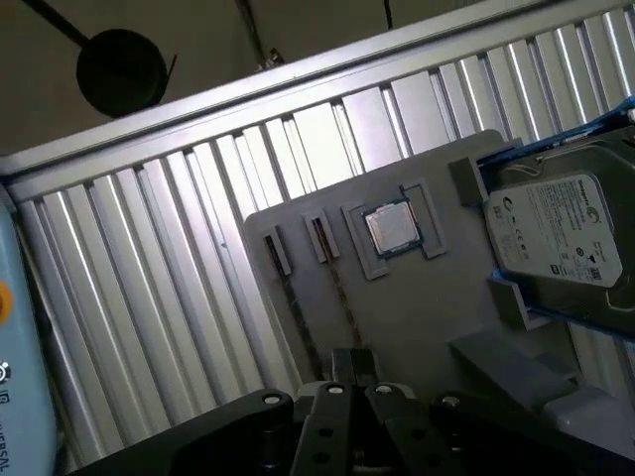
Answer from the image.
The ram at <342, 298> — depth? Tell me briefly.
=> It's about 29.7 centimetres away.
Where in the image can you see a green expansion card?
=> I'd need a view that shows the green expansion card, and this one doesn't.
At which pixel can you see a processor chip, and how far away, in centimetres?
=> <392, 228>, 28.5 centimetres
